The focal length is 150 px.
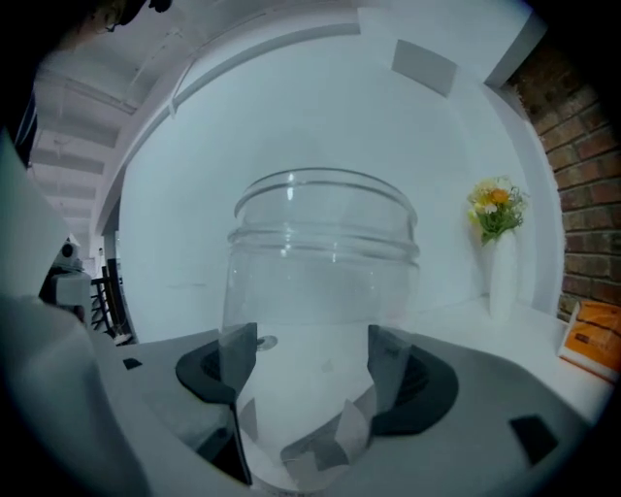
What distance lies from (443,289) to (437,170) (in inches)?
13.35

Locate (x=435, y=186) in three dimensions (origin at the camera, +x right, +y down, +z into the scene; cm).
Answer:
(34.4, -17.6, 31.4)

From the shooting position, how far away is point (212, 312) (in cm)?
47.7

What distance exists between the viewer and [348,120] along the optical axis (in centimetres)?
35.1

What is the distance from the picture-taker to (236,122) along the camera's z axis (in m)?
0.428

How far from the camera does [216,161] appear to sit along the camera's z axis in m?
0.448

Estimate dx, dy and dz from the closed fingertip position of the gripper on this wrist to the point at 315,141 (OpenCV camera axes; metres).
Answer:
(0.022, -0.375, 0.268)

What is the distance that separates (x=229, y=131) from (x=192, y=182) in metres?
0.254

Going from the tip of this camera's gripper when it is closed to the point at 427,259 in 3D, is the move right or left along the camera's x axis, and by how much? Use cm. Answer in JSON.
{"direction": "right", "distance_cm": 31.8}

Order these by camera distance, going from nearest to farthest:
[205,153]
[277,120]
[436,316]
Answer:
[436,316] < [277,120] < [205,153]

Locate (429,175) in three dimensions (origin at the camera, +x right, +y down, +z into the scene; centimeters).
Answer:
(33.0, -20.9, 31.5)

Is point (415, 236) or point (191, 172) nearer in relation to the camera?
point (415, 236)

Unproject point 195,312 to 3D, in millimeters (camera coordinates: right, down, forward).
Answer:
(-489, 262, 500)

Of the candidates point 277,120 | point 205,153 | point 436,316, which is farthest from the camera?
point 205,153

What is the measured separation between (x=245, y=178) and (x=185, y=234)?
351 mm

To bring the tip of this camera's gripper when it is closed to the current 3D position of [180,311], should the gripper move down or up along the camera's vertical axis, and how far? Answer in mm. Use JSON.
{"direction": "down", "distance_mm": 233}

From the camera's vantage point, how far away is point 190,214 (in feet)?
1.583

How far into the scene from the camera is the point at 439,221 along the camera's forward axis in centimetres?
31.8

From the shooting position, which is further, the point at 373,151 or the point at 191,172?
the point at 191,172

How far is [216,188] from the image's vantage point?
0.449 meters

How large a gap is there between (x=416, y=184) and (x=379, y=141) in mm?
162

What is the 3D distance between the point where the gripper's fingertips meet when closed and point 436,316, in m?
0.433

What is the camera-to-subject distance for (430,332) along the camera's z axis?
30.8 cm

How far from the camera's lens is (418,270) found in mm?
337

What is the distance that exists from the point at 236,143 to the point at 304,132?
0.256 metres

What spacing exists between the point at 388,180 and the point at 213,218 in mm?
565

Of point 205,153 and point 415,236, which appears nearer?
point 415,236
